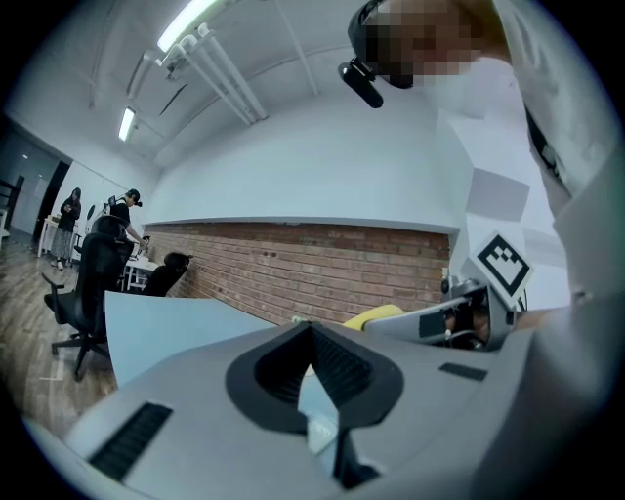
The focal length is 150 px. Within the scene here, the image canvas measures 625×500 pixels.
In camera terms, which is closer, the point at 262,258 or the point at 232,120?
the point at 262,258

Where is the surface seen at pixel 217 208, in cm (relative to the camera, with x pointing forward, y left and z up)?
(115.2, 84.4, 36.2)

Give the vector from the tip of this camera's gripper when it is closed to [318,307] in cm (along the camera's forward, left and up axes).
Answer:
(69.6, -2.9, -27.8)

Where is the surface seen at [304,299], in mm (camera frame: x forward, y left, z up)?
(846, 48, -298)

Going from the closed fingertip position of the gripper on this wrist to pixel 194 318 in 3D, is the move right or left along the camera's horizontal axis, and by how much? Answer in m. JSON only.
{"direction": "left", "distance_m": 0.615}

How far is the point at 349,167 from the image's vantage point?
81.7 cm

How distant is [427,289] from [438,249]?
0.765 ft

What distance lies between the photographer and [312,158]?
0.93m

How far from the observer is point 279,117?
1279 millimetres

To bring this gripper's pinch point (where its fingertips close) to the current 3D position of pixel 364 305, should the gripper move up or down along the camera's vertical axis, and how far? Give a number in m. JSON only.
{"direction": "down", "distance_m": 0.245}

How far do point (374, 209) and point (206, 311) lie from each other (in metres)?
1.14

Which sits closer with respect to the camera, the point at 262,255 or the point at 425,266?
the point at 425,266

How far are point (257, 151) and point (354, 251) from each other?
4.106 feet

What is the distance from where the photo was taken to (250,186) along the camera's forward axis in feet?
3.50

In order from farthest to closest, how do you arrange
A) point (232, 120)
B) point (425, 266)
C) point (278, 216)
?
1. point (232, 120)
2. point (278, 216)
3. point (425, 266)

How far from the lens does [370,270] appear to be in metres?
0.77

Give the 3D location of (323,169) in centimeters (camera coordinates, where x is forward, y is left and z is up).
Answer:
(87.3, -7.3, 51.2)

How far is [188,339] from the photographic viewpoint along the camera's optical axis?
0.41 m

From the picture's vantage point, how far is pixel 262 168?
108.0cm

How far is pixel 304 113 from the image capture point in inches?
45.59

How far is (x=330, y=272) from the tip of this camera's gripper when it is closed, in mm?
739

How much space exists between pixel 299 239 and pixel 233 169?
1.03 m

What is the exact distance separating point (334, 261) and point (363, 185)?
0.47 meters

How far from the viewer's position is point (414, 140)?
0.73 m

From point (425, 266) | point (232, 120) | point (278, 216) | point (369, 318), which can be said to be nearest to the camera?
point (369, 318)

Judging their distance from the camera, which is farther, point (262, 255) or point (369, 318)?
point (262, 255)

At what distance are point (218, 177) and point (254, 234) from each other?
87.0cm
